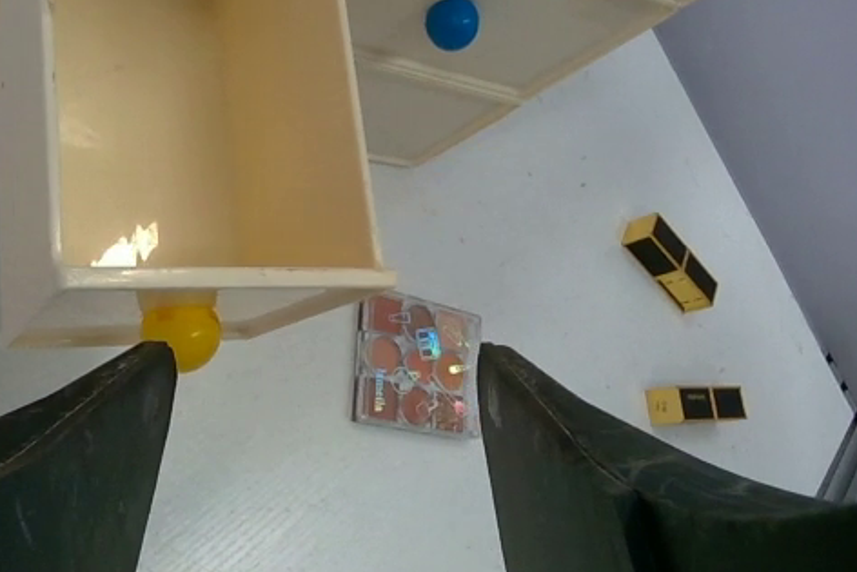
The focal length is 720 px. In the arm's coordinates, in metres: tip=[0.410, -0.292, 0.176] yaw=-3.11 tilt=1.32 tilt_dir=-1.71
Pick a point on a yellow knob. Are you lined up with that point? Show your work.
Yellow knob: pixel (189, 327)
Spot straight below the gripper: (112, 451)
Error right in the picture ≈ -0.019 m (as if seen from straight overhead; perspective puts the point's pixel right of the landing spot)
Error up in the picture ≈ 0.012 m
Picture right, in the arm's axes = (cos(yaw), sin(yaw)) = (cos(-3.11), sin(-3.11)) = (-1.000, -0.032)
Picture up, in the arm's axes = (-sin(yaw), cos(yaw)) = (0.032, -1.000)
Move = error right × picture right + error up × picture up = -0.019 × (-1.000, -0.032) + 0.012 × (0.032, -1.000) = (0.019, -0.011) m
Target = tip + move = (0.410, -0.292) + (0.019, -0.011) = (0.429, -0.303) m
Length of the move = √(0.019² + (-0.011)²) = 0.022 m
Lined up (within 0.02 m)? 0.022 ≥ 0.02, so no
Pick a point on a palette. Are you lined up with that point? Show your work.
Palette: pixel (416, 345)
Spot straight below the gripper: (112, 451)
Error right in the picture ≈ 0.140 m
Error up in the picture ≈ 0.063 m
Picture right, in the arm's axes = (cos(yaw), sin(yaw)) = (cos(-3.11), sin(-3.11)) = (-1.000, -0.032)
Picture up, in the arm's axes = (-sin(yaw), cos(yaw)) = (0.032, -1.000)
Move = error right × picture right + error up × picture up = 0.140 × (-1.000, -0.032) + 0.063 × (0.032, -1.000) = (-0.138, -0.067) m
Target = tip + move = (0.410, -0.292) + (-0.138, -0.067) = (0.272, -0.359) m
Length of the move = √((-0.138)² + (-0.067)²) = 0.153 m
Lined up (within 0.02 m)? 0.153 ≥ 0.02, so no
